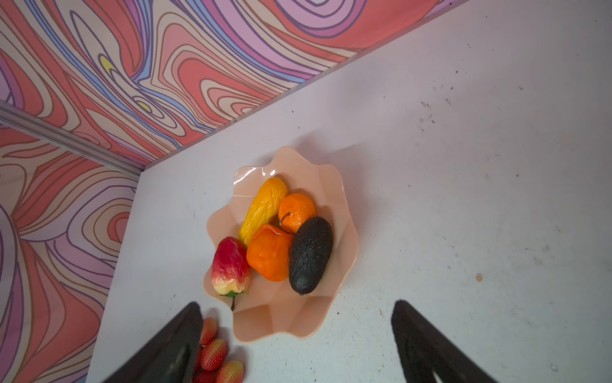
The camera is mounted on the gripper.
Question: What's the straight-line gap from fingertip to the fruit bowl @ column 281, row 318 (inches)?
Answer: Roughly 8.4 in.

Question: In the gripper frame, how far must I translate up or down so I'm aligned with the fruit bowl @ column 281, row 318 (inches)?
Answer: 7.0 in down.

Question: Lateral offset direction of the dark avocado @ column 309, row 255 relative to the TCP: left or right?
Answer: Right.

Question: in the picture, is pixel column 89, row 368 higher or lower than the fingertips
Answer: Lower.

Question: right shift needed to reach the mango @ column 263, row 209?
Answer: No.

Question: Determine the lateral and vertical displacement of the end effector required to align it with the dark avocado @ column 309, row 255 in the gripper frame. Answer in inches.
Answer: 0.8 in to the right, 4.0 in down.

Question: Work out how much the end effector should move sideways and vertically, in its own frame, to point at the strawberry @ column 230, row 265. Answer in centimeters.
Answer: 8.8 cm to the left, 13.6 cm down.

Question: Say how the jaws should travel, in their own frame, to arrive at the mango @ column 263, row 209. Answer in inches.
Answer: 1.9 in to the left, 3.5 in down, 9.0 in forward.

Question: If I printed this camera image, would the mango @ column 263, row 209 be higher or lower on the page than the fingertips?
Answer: Higher.

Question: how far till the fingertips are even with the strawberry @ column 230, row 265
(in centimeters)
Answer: Roughly 16.4 cm.

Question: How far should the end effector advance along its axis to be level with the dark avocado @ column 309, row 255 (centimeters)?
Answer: Roughly 14.2 cm.

